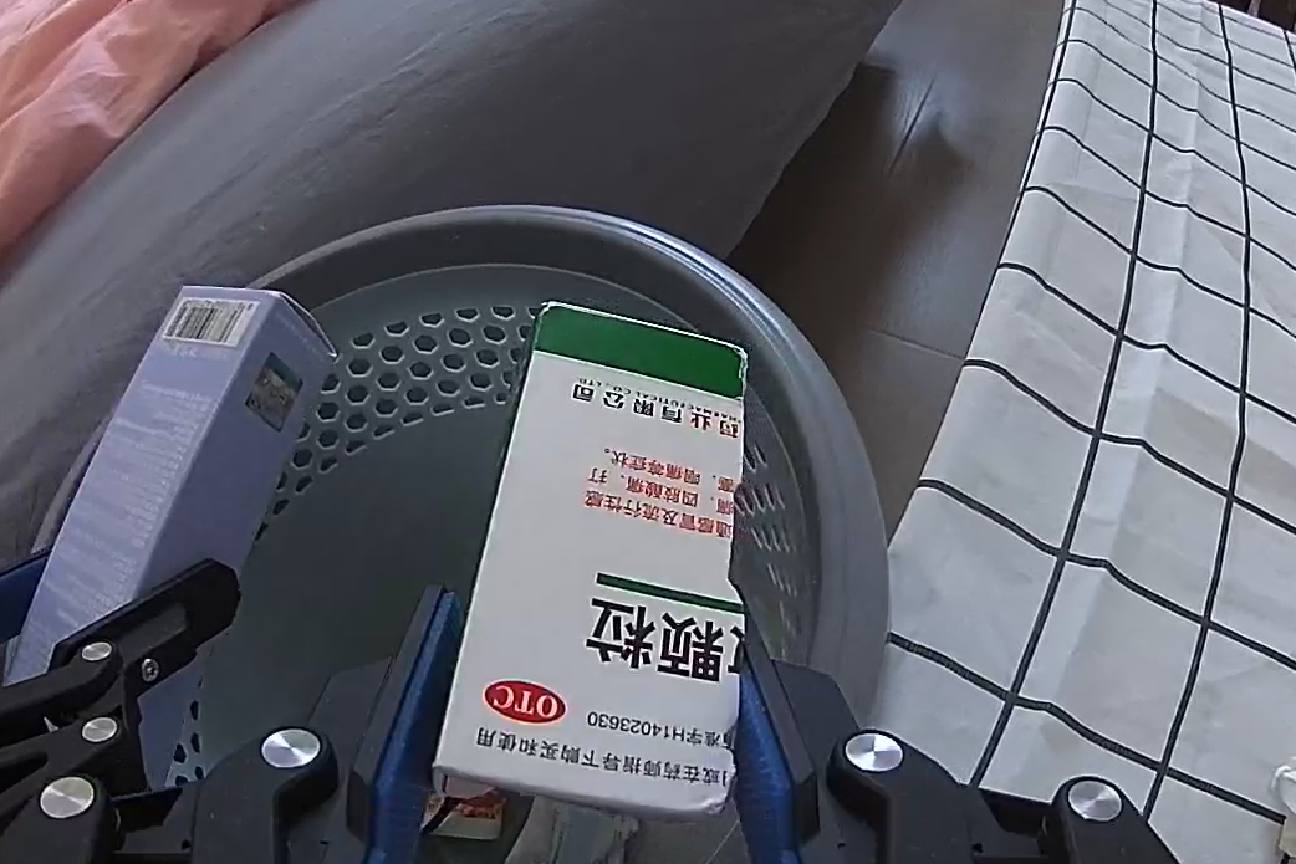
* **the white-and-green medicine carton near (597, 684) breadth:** 34 millimeters.
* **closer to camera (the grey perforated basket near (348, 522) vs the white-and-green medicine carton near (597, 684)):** The white-and-green medicine carton.
